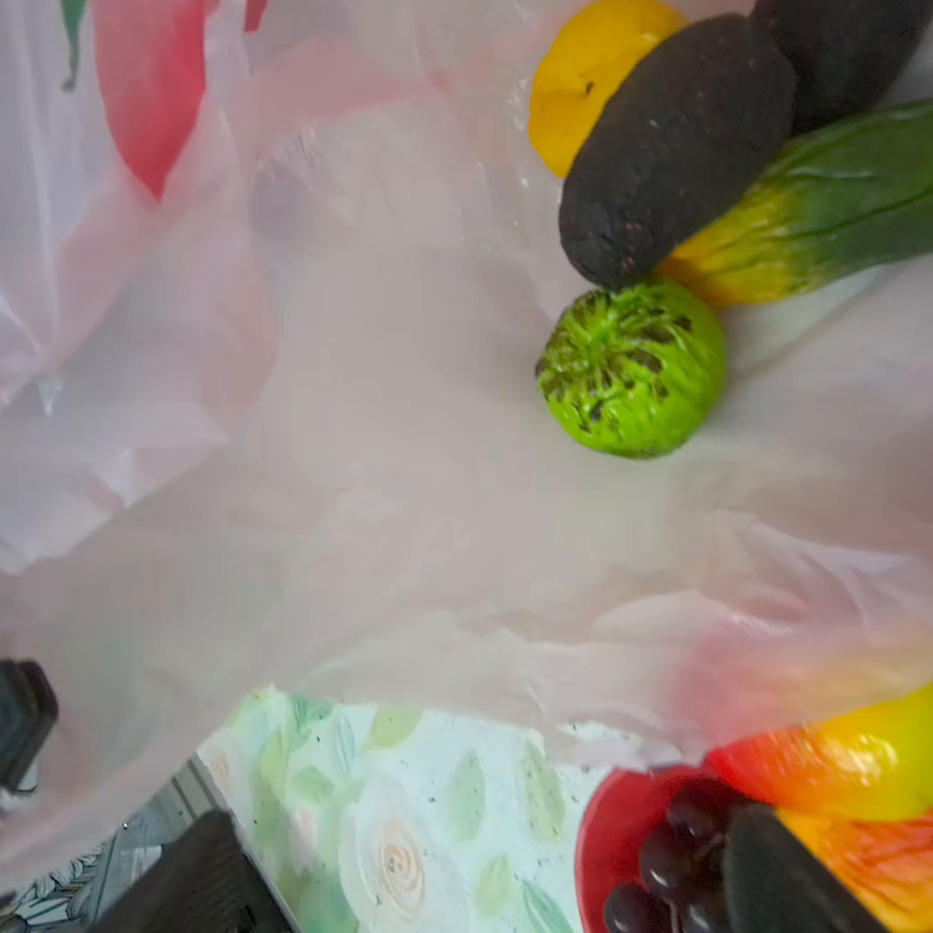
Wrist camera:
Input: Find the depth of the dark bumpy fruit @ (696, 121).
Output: approx. 19.7 cm
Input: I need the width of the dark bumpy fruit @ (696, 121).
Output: approx. 5.3 cm
